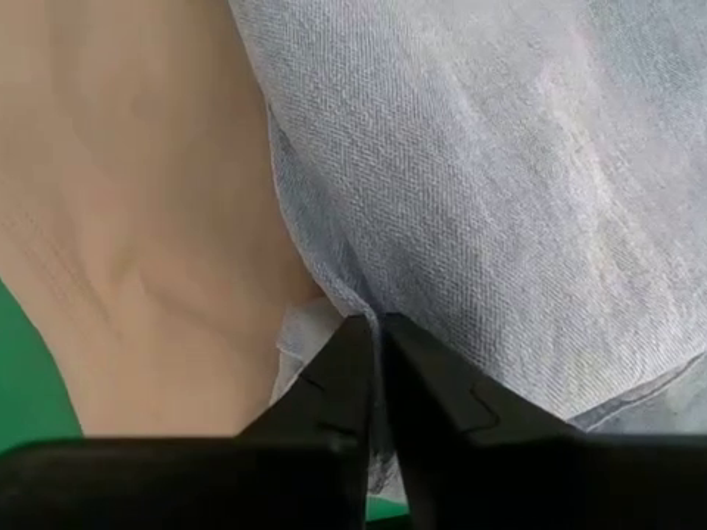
[request] What's the camera's distance to the beige garment near (x=122, y=221)? [millimeters] Just the number.
[reply] 156
[request] Please compute the straight-line distance between the beige garment near (x=122, y=221) and the spot at pixel (x=338, y=379). [millimeters] Just the number.
[reply] 116
[request] Any idea how far the spot at pixel (x=13, y=69) is from the spot at pixel (x=470, y=423)? [millimeters] Just the number.
[reply] 164
[request] How much distance separates the camera from the spot at pixel (x=103, y=239)? [millimeters] Just the number.
[reply] 157
[request] distance from camera to the spot at pixel (x=470, y=423)? [millimeters] Just the number.
[reply] 62
[request] Along the viewing direction, how far away is the spot at pixel (x=13, y=69)? [millimeters] Just the number.
[reply] 141
